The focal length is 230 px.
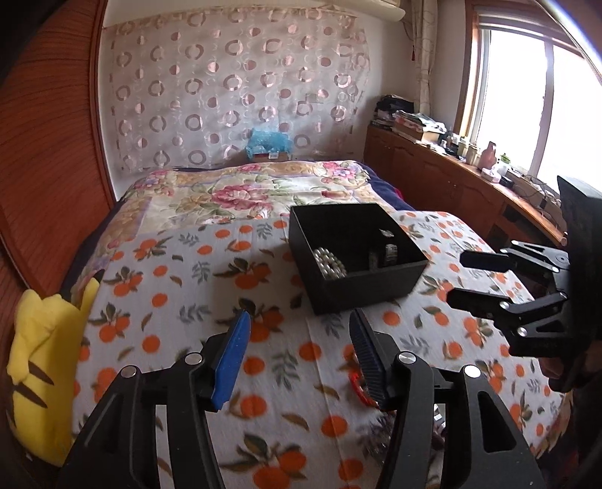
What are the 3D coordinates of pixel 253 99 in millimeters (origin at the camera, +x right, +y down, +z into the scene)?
(-390, -1301, 1583)

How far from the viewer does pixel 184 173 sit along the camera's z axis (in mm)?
1166

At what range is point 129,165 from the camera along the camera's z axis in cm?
152.2

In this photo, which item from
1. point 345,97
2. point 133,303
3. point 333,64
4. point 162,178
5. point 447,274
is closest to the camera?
point 133,303

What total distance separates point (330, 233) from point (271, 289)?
116 mm

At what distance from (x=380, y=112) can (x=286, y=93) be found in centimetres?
90.7

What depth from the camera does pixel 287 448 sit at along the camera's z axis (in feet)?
0.430

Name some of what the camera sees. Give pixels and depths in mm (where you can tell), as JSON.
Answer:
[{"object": "yellow plush toy", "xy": [41, 376]}, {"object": "red bangle", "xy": [361, 389]}, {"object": "pearl bracelet", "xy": [330, 263]}, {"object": "black box", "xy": [361, 286], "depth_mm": 214}, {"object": "floral quilt", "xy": [241, 192], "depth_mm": 1059}]

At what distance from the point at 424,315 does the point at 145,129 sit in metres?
2.168

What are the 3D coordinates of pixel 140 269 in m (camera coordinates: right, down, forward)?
(-0.212, 0.017, 0.253)

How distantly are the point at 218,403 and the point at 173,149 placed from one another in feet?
6.924

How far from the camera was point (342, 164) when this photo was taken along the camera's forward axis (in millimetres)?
1408

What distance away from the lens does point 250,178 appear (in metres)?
1.187

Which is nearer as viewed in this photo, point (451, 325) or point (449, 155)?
point (451, 325)

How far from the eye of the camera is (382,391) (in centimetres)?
6.6

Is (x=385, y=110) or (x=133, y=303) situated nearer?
(x=133, y=303)

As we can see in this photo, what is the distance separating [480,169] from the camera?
119.0 centimetres

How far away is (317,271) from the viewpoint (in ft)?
0.682
